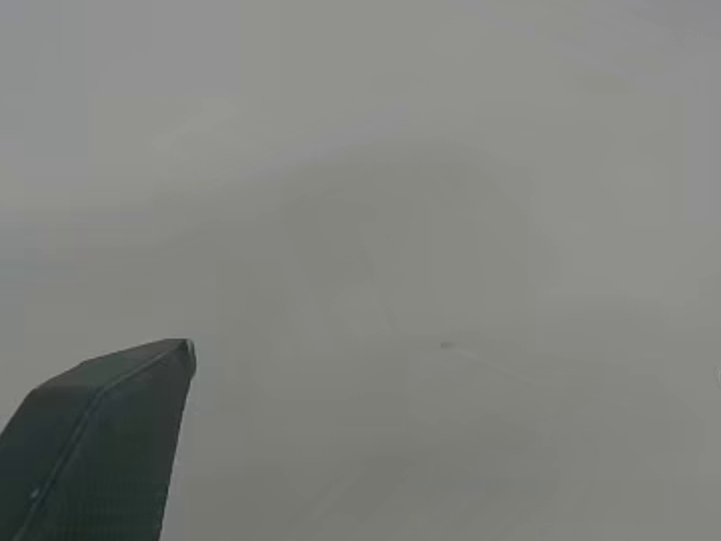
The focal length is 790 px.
[request] Quick one: depth of the point at (x=43, y=415)?
[reply] 0.072 metres
[request] How far from the camera would you say the point at (x=117, y=395) is?
[reply] 0.077 metres
[request] Looking at this photo, what's the depth of the point at (x=161, y=445)?
[reply] 0.090 metres
[request] So how far away from us is the point at (x=45, y=469) in this picture?
[reply] 0.065 metres
[request] Would you say the point at (x=175, y=373) lies more than 0.05 metres from where the camera is?
[reply] Yes
